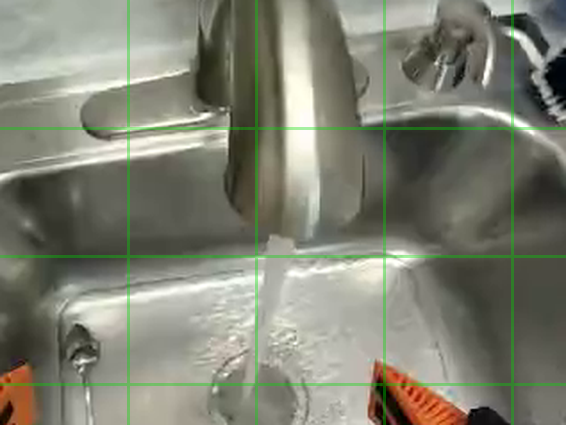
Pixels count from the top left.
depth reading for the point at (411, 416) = 0.147 meters
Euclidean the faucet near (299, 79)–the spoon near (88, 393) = 0.415 meters
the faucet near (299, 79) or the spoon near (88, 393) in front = The faucet
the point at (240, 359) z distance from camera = 0.458 meters
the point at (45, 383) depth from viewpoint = 0.394 meters
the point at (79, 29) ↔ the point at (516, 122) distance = 0.401 meters
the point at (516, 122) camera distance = 0.434 meters
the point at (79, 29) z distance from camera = 0.394 meters
